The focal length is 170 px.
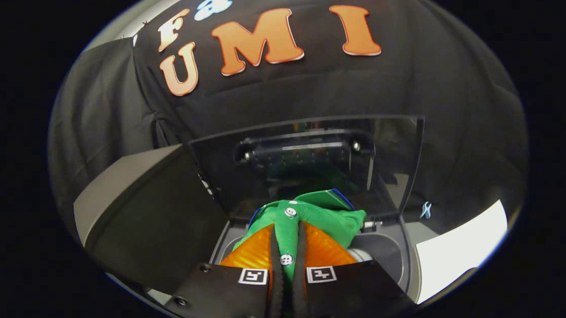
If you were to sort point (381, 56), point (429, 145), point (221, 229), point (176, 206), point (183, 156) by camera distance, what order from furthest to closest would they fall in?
1. point (429, 145)
2. point (381, 56)
3. point (221, 229)
4. point (183, 156)
5. point (176, 206)

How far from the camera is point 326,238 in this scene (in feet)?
0.35

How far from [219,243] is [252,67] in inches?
30.50

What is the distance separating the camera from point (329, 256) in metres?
0.08

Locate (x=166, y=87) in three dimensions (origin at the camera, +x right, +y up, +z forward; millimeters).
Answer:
(-791, 545, 811)

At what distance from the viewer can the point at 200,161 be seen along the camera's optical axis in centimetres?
30.2

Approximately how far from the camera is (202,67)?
0.68 meters

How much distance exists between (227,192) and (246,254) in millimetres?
281

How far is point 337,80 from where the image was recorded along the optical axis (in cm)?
58.6

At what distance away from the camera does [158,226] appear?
0.684ft

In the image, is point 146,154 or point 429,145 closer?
point 146,154

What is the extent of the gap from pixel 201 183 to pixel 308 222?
298 millimetres

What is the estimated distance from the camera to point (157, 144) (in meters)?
0.98

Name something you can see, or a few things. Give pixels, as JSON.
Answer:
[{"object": "green buttoned garment", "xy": [314, 212]}, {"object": "glass lid", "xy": [309, 164]}]

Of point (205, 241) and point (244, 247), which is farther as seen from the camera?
point (205, 241)

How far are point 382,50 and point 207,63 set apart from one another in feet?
2.72

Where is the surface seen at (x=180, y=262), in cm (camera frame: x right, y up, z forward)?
(-20.8, -23.8, 22.1)

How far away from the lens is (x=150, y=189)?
0.698ft
